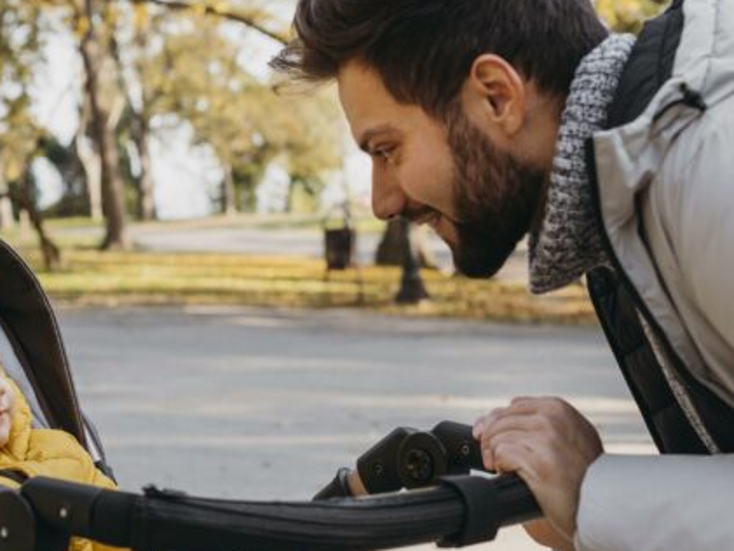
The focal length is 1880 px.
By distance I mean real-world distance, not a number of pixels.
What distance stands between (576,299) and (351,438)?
35.8 ft

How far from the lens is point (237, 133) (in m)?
53.2

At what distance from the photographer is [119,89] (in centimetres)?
4651

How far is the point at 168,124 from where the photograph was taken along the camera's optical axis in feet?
184

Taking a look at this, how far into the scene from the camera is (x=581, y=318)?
17628mm

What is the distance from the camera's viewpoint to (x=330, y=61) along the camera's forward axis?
224 cm

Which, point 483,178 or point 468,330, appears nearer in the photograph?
point 483,178

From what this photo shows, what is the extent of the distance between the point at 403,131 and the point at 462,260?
0.70 ft

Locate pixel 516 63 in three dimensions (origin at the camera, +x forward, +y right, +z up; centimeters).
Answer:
(213, 17, 24)

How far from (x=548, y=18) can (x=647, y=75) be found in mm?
172

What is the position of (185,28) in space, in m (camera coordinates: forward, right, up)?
(40.19, -3.84, 5.20)

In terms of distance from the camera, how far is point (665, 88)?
6.35 ft

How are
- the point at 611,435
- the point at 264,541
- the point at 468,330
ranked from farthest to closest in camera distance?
the point at 468,330, the point at 611,435, the point at 264,541

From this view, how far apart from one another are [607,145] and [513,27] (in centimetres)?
23

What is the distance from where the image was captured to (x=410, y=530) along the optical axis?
201cm

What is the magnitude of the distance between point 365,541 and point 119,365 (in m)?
11.7

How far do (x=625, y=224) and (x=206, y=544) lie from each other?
1.83 feet

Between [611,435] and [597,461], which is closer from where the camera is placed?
[597,461]

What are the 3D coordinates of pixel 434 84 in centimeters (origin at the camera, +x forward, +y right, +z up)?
(215, 8, 22)

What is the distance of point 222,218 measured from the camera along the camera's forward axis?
48.0m

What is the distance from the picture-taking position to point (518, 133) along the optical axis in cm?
215

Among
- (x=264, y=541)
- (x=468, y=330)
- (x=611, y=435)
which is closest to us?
(x=264, y=541)
